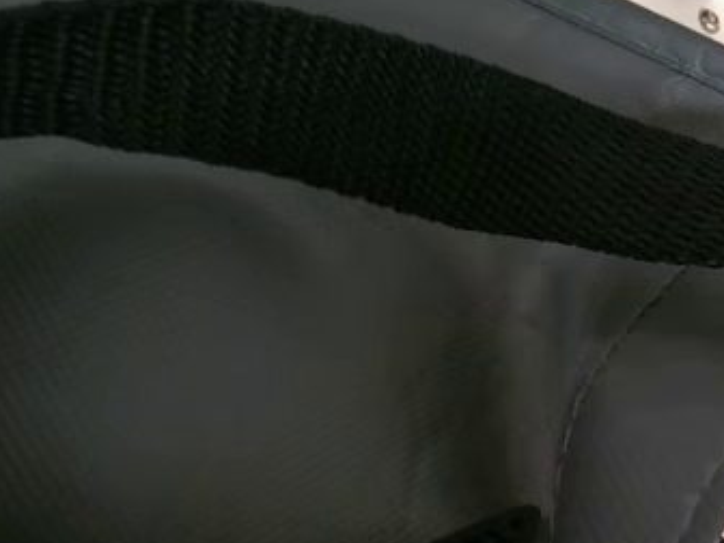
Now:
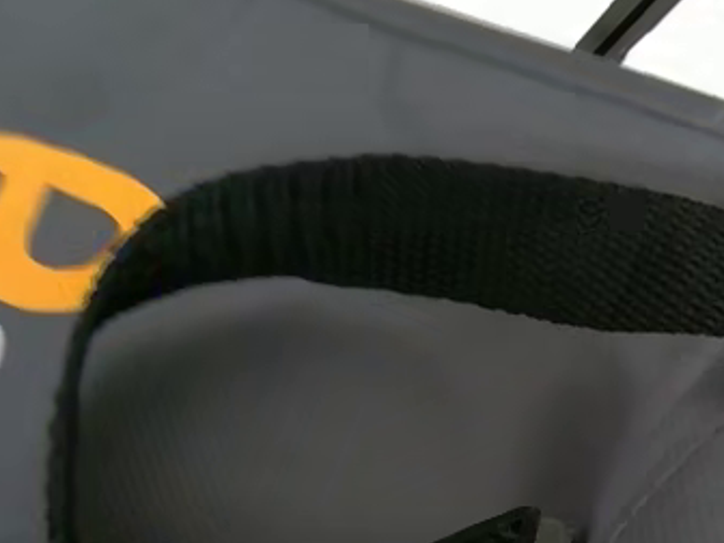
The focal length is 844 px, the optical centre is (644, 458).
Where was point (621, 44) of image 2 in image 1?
out of view
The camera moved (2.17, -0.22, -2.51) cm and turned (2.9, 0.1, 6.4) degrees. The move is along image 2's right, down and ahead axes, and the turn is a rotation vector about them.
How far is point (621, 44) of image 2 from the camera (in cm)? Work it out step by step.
Same point in image 1: out of view, so can't triangulate
Estimated depth ≈ 50.0 cm
